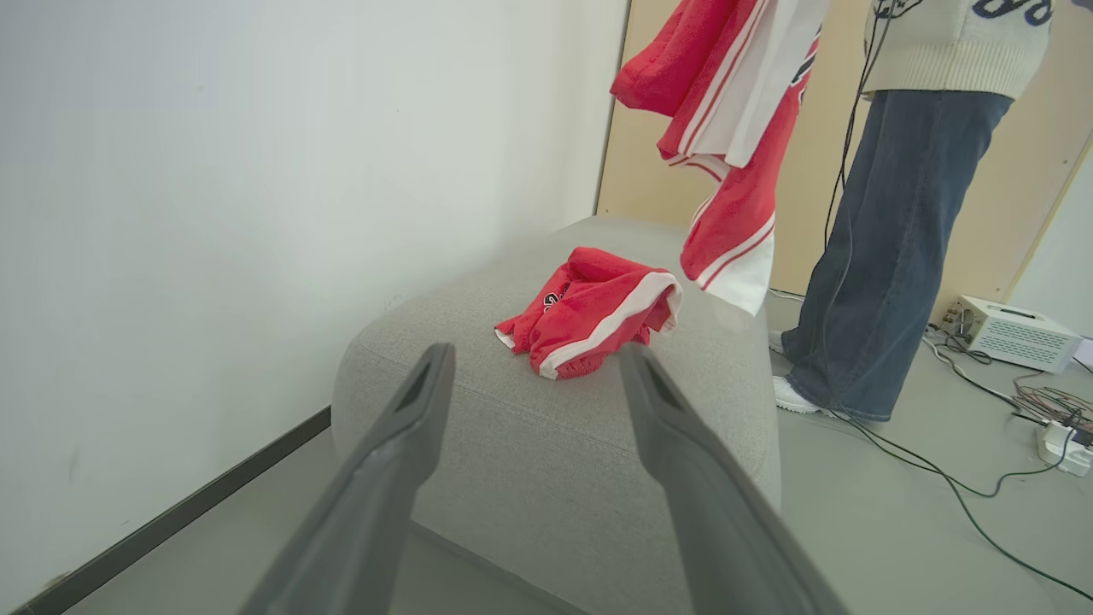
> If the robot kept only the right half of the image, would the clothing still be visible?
yes
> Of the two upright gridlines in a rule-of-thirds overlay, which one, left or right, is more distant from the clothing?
left
